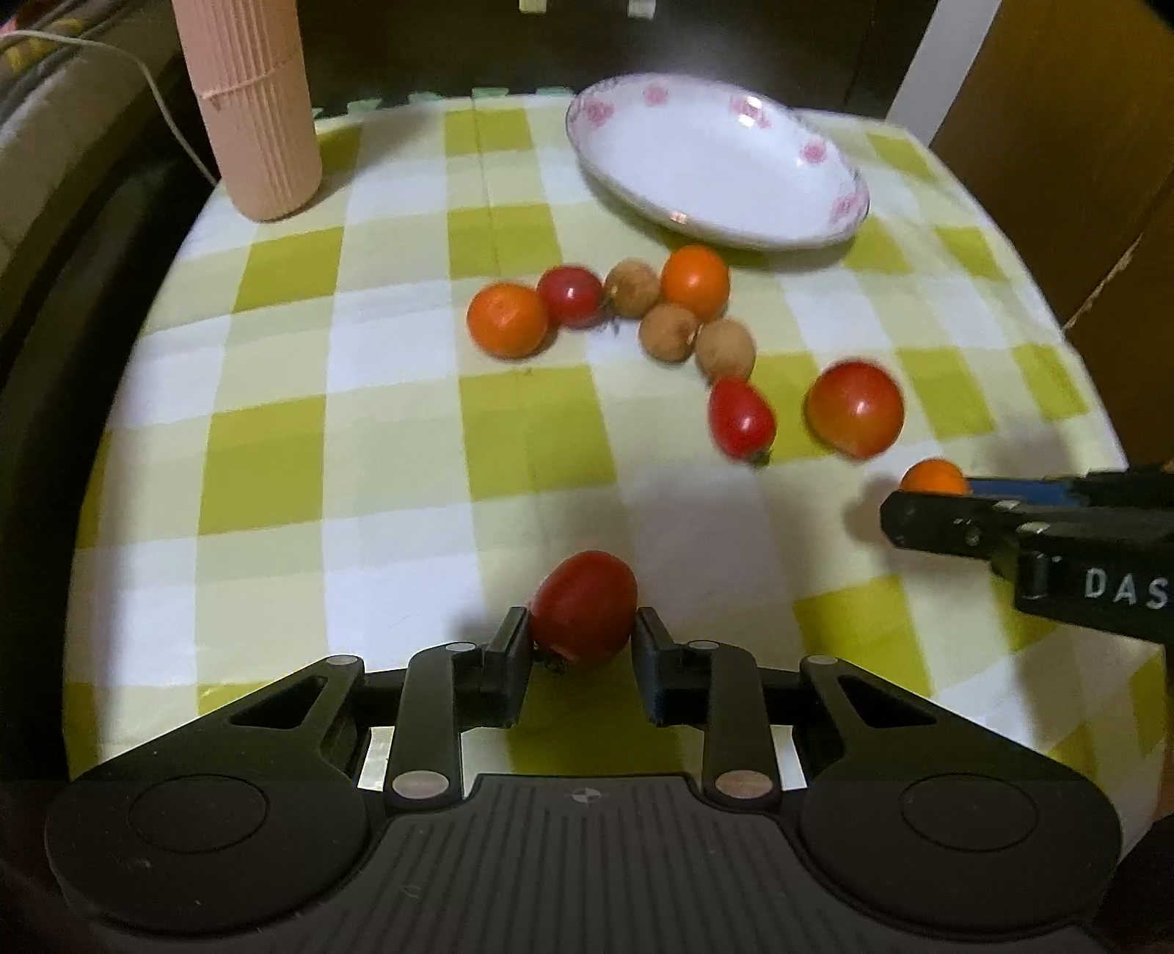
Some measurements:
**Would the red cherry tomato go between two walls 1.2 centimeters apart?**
Nope.

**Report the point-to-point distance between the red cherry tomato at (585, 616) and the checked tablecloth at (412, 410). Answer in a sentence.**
The actual distance between the red cherry tomato and the checked tablecloth is close to 11.3 centimeters.

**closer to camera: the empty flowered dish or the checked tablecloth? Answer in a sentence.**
Weighing the empty flowered dish against the checked tablecloth for camera distance, the nearer is the checked tablecloth.

